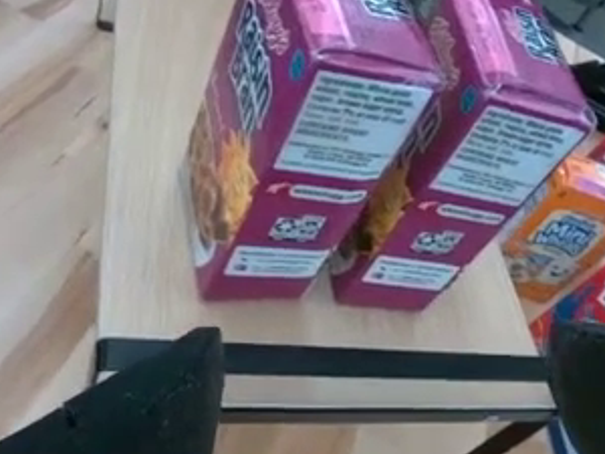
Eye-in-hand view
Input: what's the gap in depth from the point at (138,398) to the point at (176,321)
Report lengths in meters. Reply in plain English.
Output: The distance from the camera to the point at (176,321) minus the distance to the point at (138,398) comes out to 0.169 meters.
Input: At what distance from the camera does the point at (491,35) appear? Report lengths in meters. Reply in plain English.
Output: From where the picture was taken, the point at (491,35) is about 0.207 meters away.
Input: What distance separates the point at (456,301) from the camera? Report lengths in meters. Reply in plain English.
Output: Relative to the camera, the point at (456,301) sits at a depth of 0.305 meters.
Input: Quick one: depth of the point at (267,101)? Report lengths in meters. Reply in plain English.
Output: By my estimate, the point at (267,101) is 0.197 meters from the camera.
